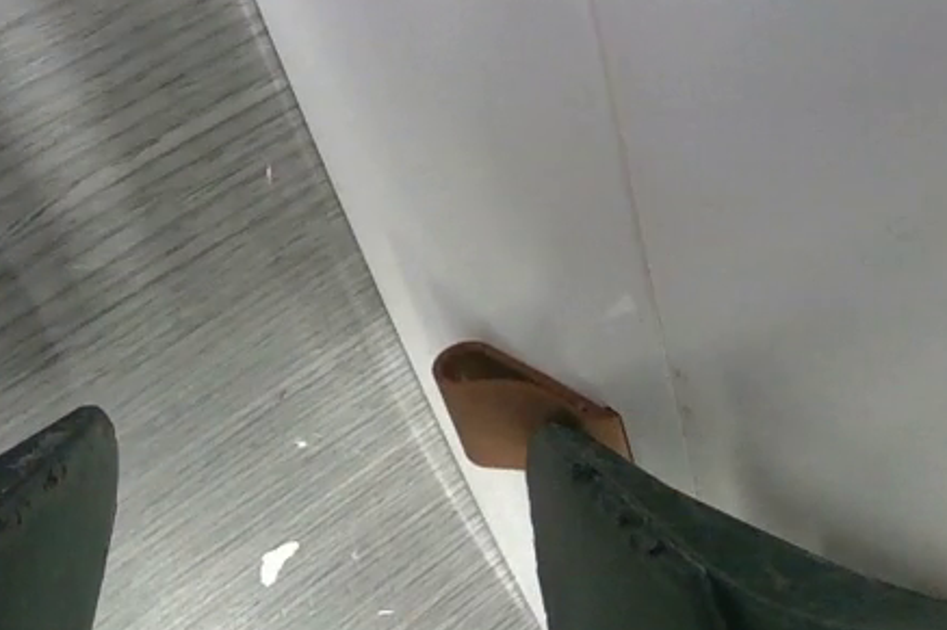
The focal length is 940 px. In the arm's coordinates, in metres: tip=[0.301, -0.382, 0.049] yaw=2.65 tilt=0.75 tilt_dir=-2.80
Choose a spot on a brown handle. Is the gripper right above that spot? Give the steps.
Brown handle: at (506, 397)
Going straight down, the gripper lands at: (238, 375)
Gap right in the picture: about 0.027 m
Gap up in the picture: about 0.005 m (measured parallel to the ground, though from here the point appears below the landing spot)
Picture right, in the arm's axes = (cos(yaw), sin(yaw)) = (cos(2.65), sin(2.65)) = (-0.882, 0.472)
Picture up, in the arm's axes = (-sin(yaw), cos(yaw)) = (-0.472, -0.882)
Move = gap right * picture right + gap up * picture up = 0.027 * (-0.882, 0.472) + 0.005 * (-0.472, -0.882) = (-0.026, 0.008) m
New position = tip + move = (0.301, -0.382) + (-0.026, 0.008) = (0.275, -0.374) m
Length of the move = sqrt((-0.026)^2 + 0.008^2) = 0.027 m
Lined up (within 0.02 m)? 0.027 >= 0.02, so no
